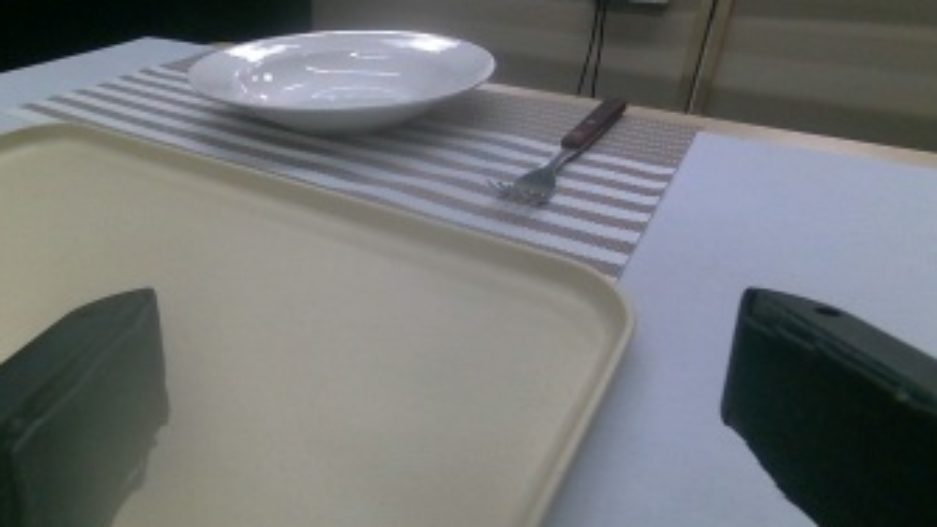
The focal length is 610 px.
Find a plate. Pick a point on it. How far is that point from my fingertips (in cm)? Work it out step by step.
Where the fingertips would meet: pixel (437, 306), depth ≈ 11.2 cm
Plate: pixel (329, 82), depth ≈ 48.0 cm
Forward = object depth − fingertip depth = 48.0 − 11.2 = 36.8 cm
Right of the fingertips ≈ -5.6 cm
Down from the fingertips ≈ -15.5 cm
Distance = √(forward² + right² + down²) = √(36.8² + (-5.6)² + (-15.5)²) = 40.3 cm
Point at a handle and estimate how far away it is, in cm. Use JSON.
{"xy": [593, 124], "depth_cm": 38.6}
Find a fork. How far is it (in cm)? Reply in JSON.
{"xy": [531, 189], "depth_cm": 32.7}
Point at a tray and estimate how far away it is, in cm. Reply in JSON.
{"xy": [396, 348], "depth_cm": 21.3}
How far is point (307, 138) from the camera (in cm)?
39.6
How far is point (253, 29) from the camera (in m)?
1.274
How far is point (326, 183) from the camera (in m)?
0.335
